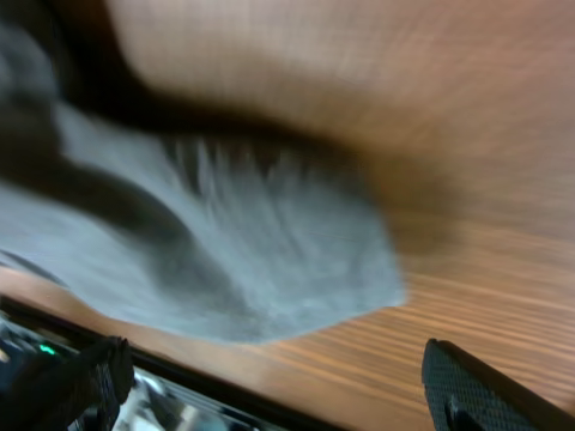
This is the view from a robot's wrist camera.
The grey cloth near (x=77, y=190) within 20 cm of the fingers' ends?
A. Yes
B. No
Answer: A. Yes
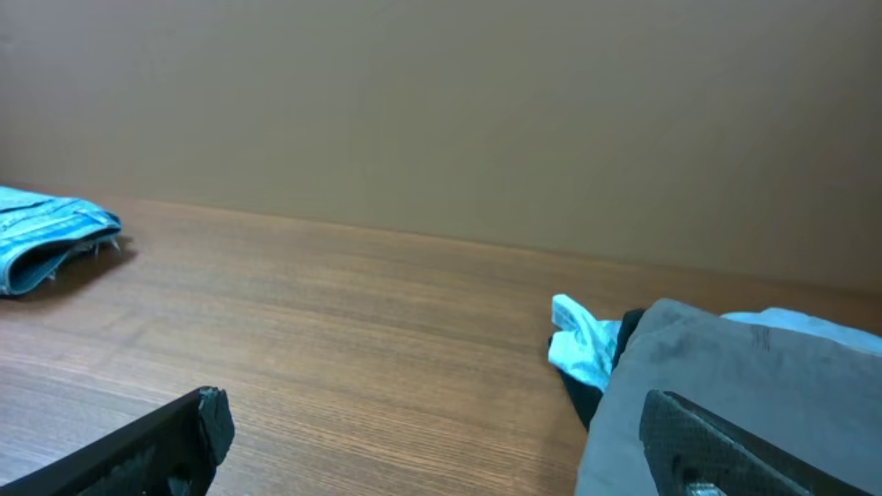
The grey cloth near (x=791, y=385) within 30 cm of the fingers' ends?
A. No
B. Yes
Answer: A. No
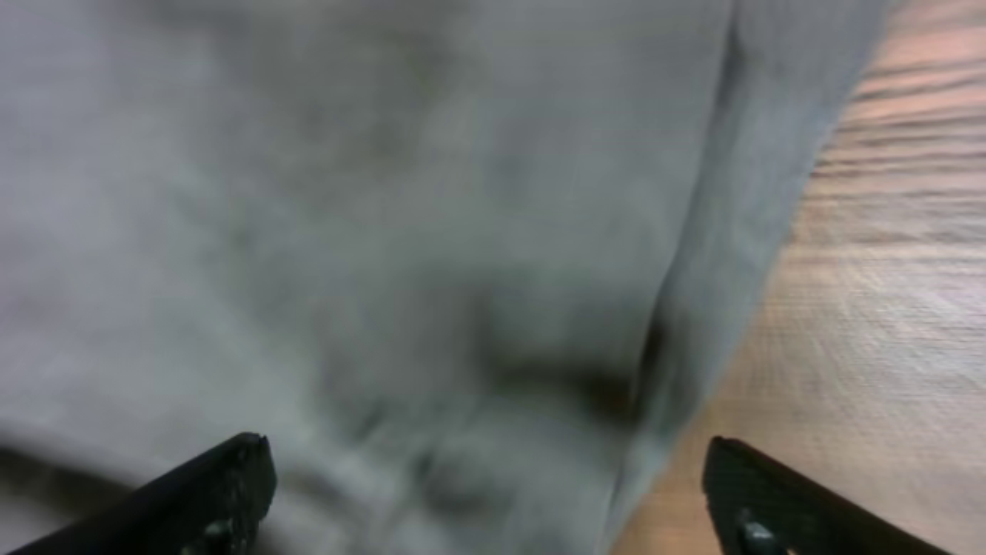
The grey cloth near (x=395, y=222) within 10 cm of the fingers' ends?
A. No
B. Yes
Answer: B. Yes
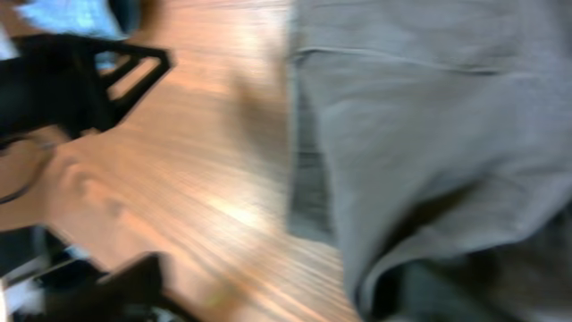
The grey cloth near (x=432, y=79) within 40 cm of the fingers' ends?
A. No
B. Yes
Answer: B. Yes
